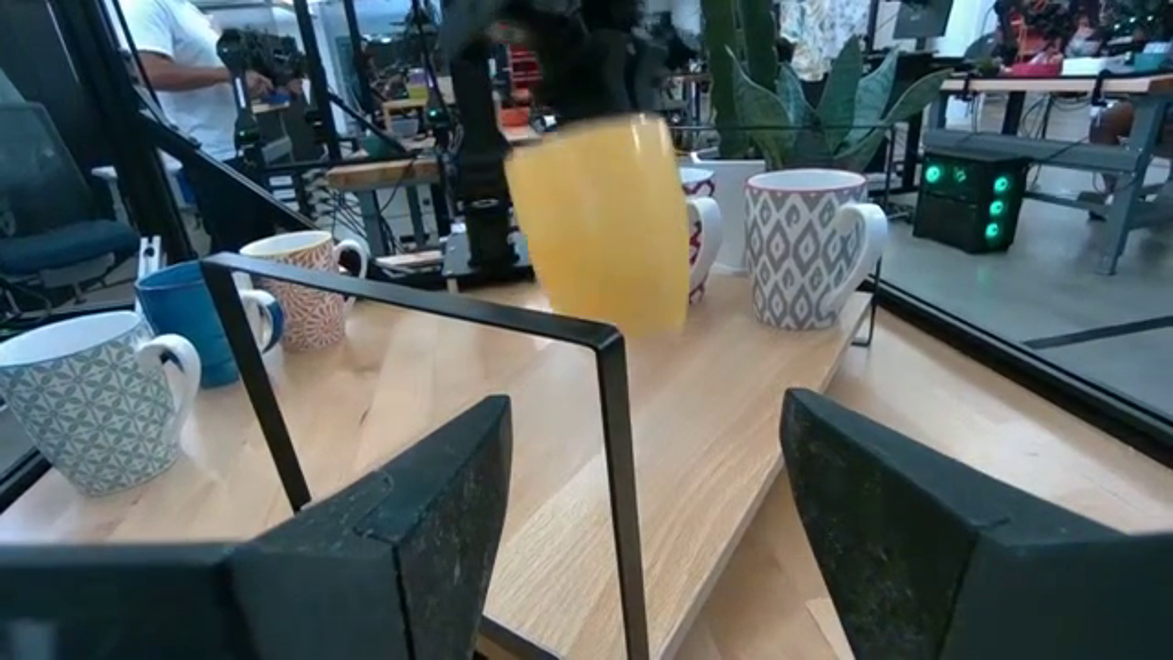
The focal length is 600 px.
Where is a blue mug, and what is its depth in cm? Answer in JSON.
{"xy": [173, 292], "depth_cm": 49.8}
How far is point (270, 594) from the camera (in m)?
0.041
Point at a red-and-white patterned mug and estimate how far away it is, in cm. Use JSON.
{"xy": [316, 310], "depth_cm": 57.6}
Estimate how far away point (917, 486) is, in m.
0.069
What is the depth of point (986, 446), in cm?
36.3
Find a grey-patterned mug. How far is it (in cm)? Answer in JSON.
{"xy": [99, 413], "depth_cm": 37.6}
